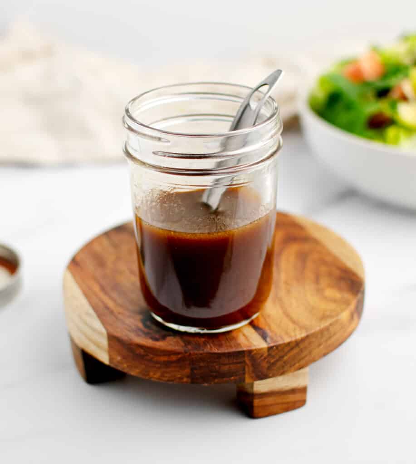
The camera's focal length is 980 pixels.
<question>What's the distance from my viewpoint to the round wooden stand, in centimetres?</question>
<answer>42.8</answer>
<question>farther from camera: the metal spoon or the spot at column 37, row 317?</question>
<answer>spot at column 37, row 317</answer>
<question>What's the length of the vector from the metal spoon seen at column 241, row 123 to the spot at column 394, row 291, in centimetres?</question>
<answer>15.6</answer>
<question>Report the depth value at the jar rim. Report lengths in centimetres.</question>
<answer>40.9</answer>
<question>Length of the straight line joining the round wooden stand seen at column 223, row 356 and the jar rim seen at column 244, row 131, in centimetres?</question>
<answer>9.9</answer>
